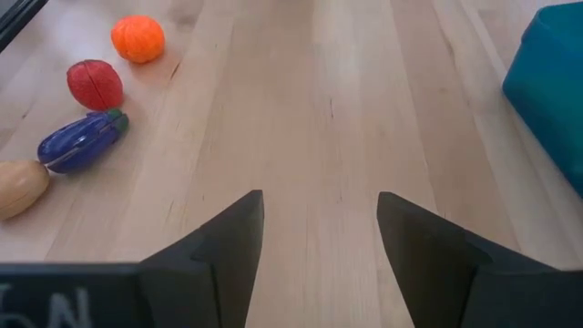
Q: If the tan potato got shoved toward the orange at (138,40), would it move to the right from the camera's view?
A. yes
B. no
A: A
Q: Tracing a straight line with your finger from the tan potato toward the orange at (138,40), do you move left or right?
A. left
B. right
A: B
Q: To push the red toy fruit at (94,81) away from the gripper, which side of it should your hand go on, left or right, as seen from the camera?
A. left
B. right
A: B
